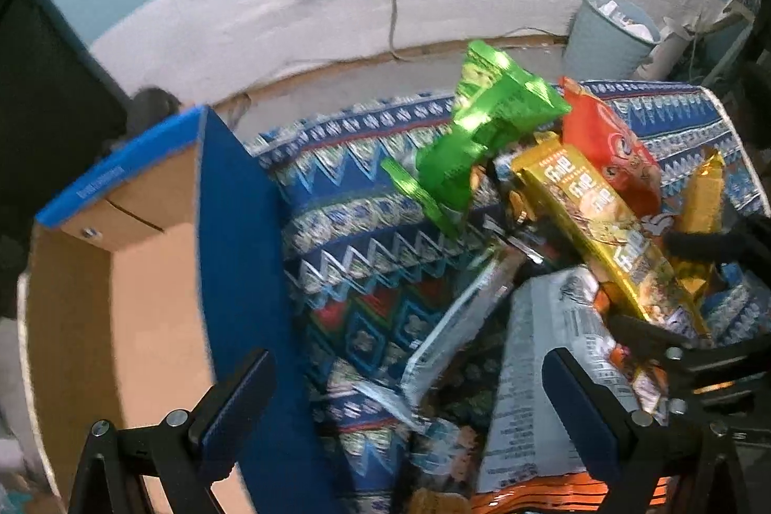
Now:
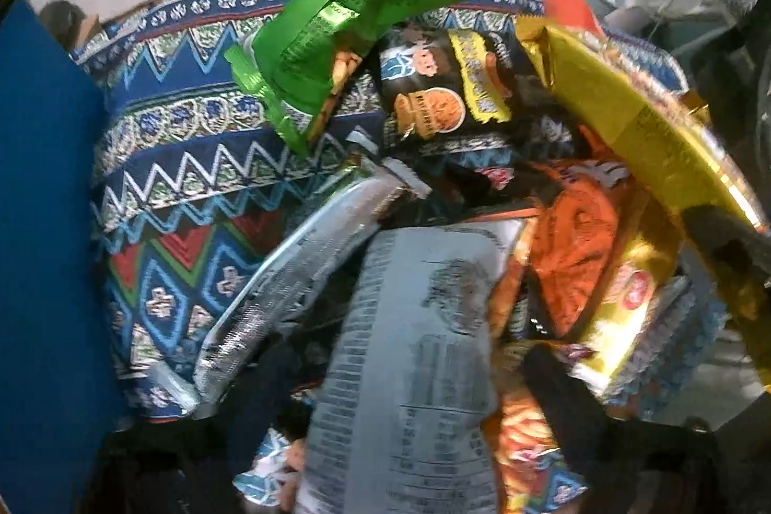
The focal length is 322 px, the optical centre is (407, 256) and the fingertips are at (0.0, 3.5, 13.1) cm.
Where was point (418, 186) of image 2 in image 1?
[533, 255]
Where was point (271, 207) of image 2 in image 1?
[438, 275]
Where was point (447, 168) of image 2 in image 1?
[548, 239]
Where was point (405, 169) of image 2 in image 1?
[523, 244]
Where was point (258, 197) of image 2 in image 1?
[428, 269]
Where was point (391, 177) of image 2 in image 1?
[517, 251]
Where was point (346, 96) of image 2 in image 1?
[474, 193]
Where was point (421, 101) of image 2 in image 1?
[527, 195]
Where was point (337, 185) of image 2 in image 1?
[486, 260]
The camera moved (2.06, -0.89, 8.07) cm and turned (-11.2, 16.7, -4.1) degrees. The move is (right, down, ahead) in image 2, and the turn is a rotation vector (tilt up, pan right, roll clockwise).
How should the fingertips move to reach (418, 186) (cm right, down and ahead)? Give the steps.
In image 1: (533, 255)
Lens distortion: too large to triangulate
Estimated depth ≈ 15.3 cm
Right of the camera = (x - centre x) · depth / focal length = (418 - 407) · 15.3 / 322 = 0.5 cm
Down from the camera = (y - centre y) · depth / focal length = (186 - 256) · 15.3 / 322 = -3.3 cm
From the fingertips = (right, down, depth) - fingertips = (0.5, -3.3, 15.3) - (0.0, 3.5, 13.1) = (0.5, -6.8, 2.2) cm
If I closed now, would that point be between the fingertips? no
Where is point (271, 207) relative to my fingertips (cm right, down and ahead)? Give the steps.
In image 1: (438, 275)
Lens distortion: too large to triangulate
Estimated depth ≈ 14.0 cm
Right of the camera ≈ -6.4 cm
Down from the camera ≈ -2.3 cm
From the fingertips = (right, down, depth) - fingertips = (-6.4, -2.3, 14.0) - (0.0, 3.5, 13.1) = (-6.4, -5.8, 0.9) cm
If I closed now, would that point be between the fingertips? no
